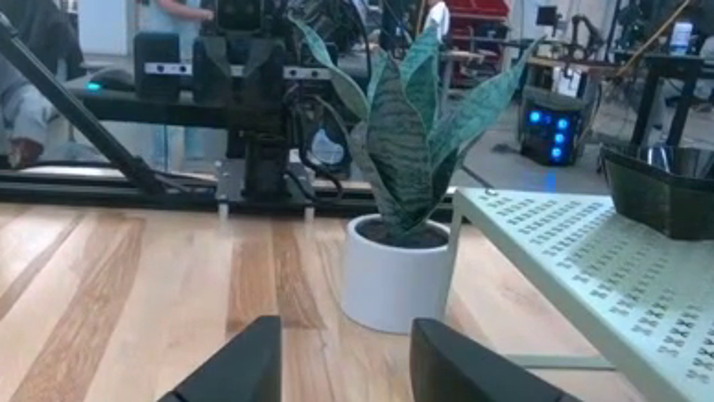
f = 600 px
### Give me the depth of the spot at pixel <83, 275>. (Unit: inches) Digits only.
20.8

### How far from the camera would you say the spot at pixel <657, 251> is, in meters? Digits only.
0.348

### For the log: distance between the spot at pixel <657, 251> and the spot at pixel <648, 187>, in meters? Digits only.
0.046

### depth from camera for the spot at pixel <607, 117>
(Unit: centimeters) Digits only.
477.5

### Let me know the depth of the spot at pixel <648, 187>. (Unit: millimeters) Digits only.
375

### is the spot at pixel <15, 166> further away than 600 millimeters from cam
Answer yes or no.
Yes.

